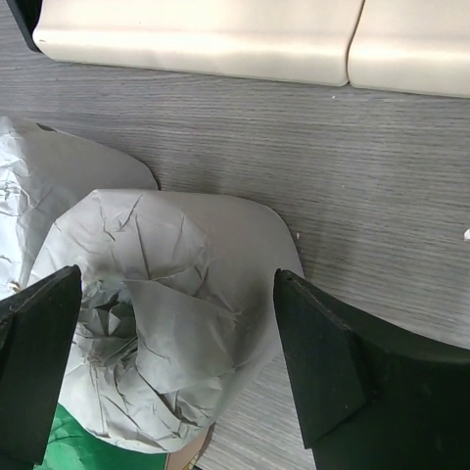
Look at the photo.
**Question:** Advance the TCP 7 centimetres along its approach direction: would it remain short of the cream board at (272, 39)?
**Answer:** Yes.

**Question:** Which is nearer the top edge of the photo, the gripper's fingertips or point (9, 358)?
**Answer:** The gripper's fingertips.

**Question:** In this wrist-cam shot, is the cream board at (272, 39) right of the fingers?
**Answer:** Yes.

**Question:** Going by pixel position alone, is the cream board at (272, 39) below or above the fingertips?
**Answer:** Above.

